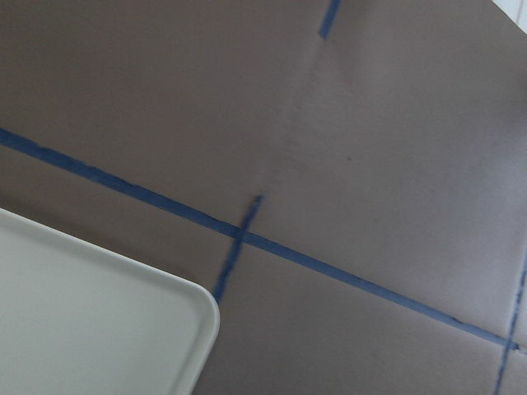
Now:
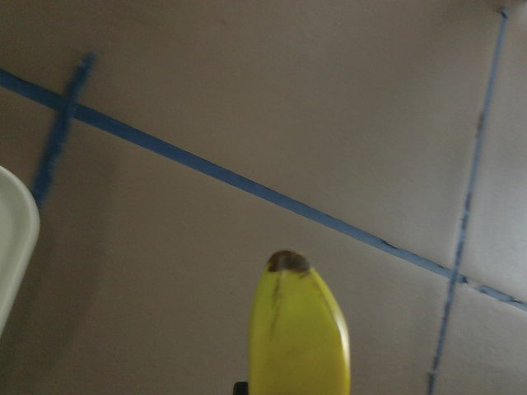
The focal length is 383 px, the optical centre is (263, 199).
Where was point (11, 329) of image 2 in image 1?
out of view
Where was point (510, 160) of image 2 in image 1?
out of view
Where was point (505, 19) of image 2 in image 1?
out of view
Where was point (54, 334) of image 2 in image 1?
out of view
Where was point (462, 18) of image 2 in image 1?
out of view
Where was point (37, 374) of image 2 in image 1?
out of view
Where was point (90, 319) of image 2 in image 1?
out of view
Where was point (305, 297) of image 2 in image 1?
out of view
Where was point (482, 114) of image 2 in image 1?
out of view
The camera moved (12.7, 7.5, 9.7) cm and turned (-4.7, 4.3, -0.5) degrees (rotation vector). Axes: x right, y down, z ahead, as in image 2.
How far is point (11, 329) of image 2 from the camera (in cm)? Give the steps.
Same point in image 1: out of view, so can't triangulate
Depth by eye ≈ 23.1 cm
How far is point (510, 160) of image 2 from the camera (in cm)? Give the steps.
Same point in image 1: out of view, so can't triangulate
Depth by eye ≈ 47.9 cm
